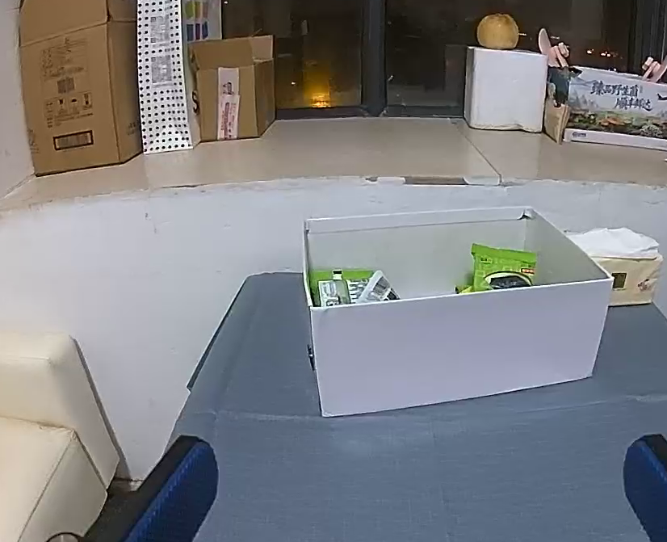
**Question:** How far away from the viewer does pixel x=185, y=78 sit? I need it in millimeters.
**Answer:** It's about 896 mm away.

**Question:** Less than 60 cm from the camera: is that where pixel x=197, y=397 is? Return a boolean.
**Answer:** true

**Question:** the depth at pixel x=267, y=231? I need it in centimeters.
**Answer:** Depth: 73.1 cm.

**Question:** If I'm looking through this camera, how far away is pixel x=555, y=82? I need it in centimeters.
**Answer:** Looks like 91.8 cm.

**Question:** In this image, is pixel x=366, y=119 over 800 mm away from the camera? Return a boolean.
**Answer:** true

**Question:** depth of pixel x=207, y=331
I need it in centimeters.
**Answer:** 81.6 cm, roughly.

